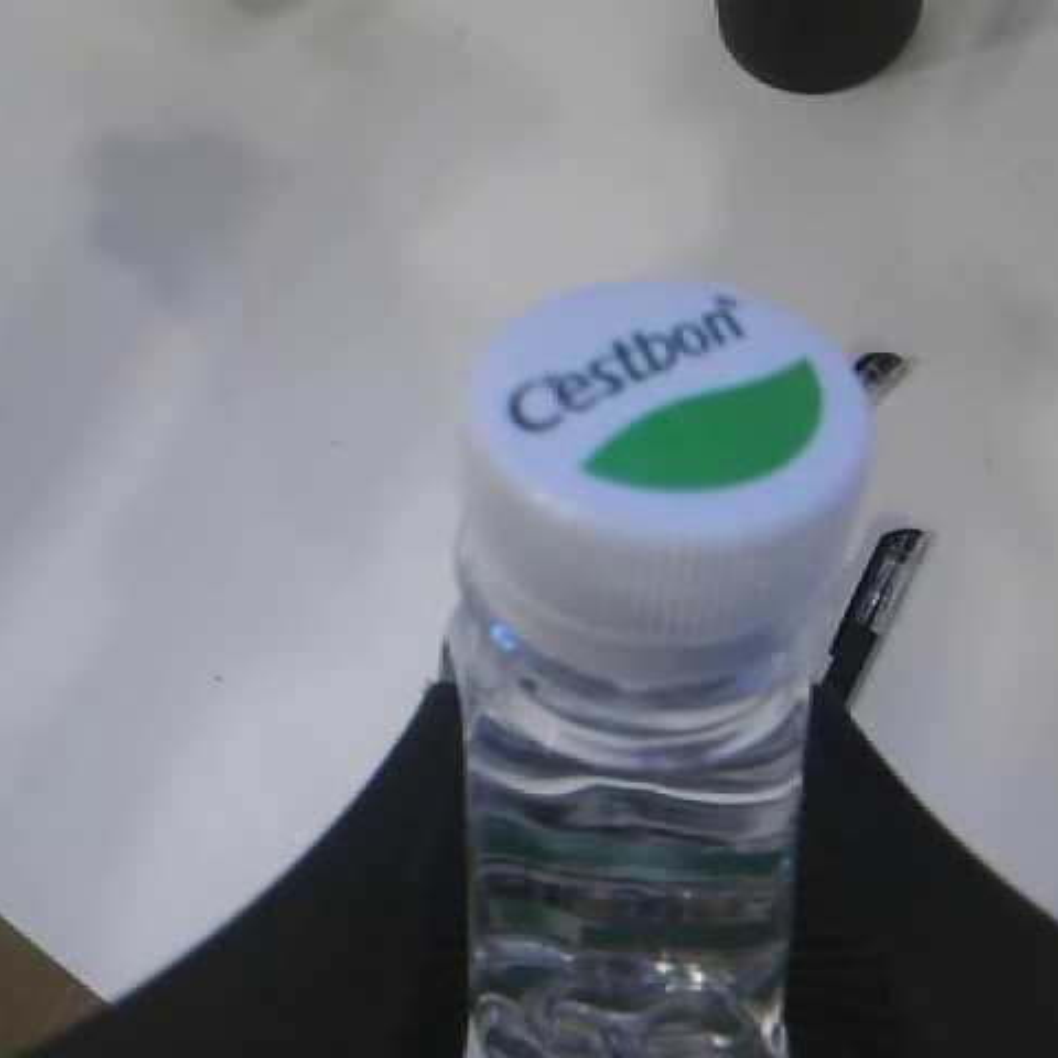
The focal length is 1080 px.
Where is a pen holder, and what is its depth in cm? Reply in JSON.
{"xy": [818, 40], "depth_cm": 38.9}
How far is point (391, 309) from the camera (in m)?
0.436
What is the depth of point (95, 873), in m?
0.410
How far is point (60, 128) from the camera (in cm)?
48.7
